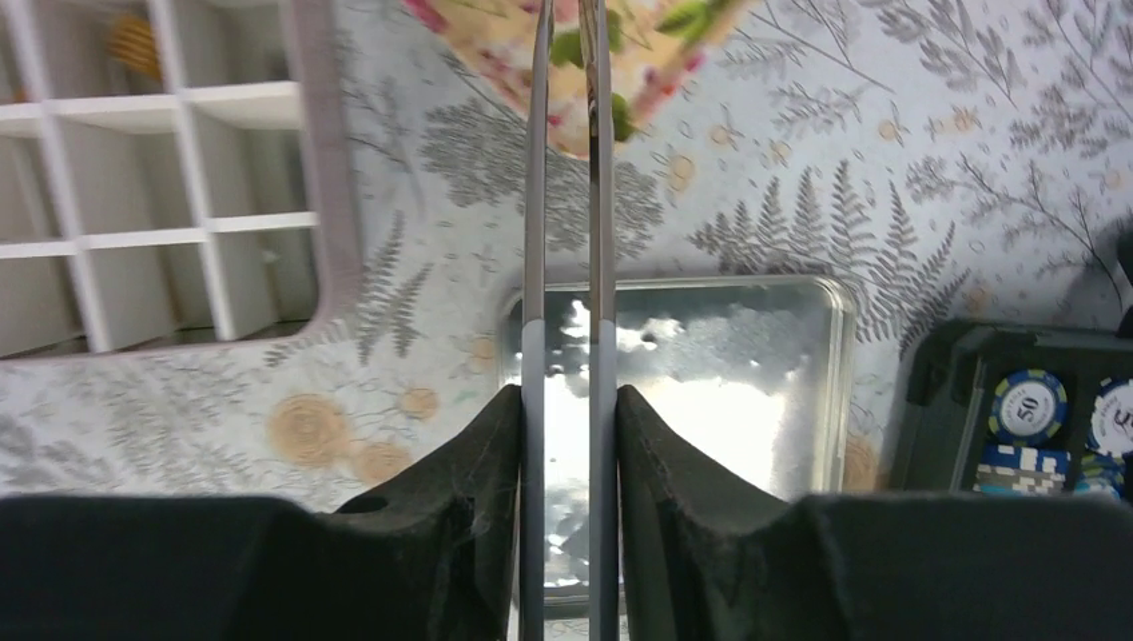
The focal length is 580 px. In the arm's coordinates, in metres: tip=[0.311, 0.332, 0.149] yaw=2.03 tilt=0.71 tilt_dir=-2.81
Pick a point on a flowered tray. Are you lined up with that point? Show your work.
Flowered tray: at (663, 32)
Going straight down, the gripper lands at: (541, 313)
Offset right in the image ≈ 0.059 m
Offset up in the image ≈ 0.131 m
Image right, in the arm's axes = (cos(yaw), sin(yaw)) = (cos(2.03), sin(2.03)) = (-0.443, 0.896)
Image up, in the arm's axes = (-sin(yaw), cos(yaw)) = (-0.896, -0.443)
Move = offset right × image right + offset up × image up = 0.059 × (-0.443, 0.896) + 0.131 × (-0.896, -0.443) = (-0.144, -0.005) m
New position = tip + move = (0.311, 0.332) + (-0.144, -0.005) = (0.167, 0.327) m
Length of the move = √((-0.144)² + (-0.005)²) = 0.144 m
Lined up (within 0.02 m)? 0.144 ≥ 0.02, so no
